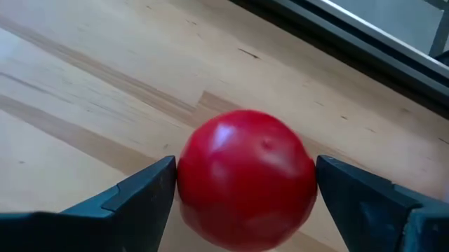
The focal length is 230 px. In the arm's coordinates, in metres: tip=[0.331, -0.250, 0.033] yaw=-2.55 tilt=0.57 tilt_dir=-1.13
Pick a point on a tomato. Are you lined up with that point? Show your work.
Tomato: pixel (245, 178)
Spot straight below the gripper: (250, 165)
Gap right in the picture ≈ -0.006 m
Gap up in the picture ≈ -0.006 m
Picture right, in the arm's axes = (cos(yaw), sin(yaw)) = (cos(-2.55), sin(-2.55)) = (-0.830, -0.558)
Picture up, in the arm's axes = (-sin(yaw), cos(yaw)) = (0.558, -0.830)
Move = gap right · picture right + gap up · picture up = -0.006 · (-0.830, -0.558) + (-0.006) · (0.558, -0.830) = (0.002, 0.008) m
New position = tip + move = (0.331, -0.250) + (0.002, 0.008) = (0.333, -0.242) m
Distance to move = √(0.002² + 0.008²) = 0.008 m
Lined up (within 0.02 m)? 0.008 < 0.02, so yes
